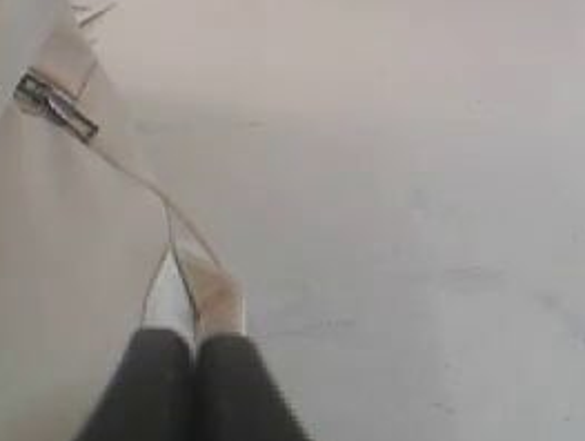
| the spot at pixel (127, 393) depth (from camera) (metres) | 0.10 |
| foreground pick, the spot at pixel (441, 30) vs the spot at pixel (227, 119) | spot at pixel (227, 119) |
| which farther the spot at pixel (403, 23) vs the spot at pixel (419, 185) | spot at pixel (403, 23) |
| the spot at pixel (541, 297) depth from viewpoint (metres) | 0.43 |
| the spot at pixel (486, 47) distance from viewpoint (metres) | 0.59 |
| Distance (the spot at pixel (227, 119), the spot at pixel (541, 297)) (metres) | 0.17 |
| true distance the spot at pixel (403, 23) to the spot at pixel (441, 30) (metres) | 0.02 |
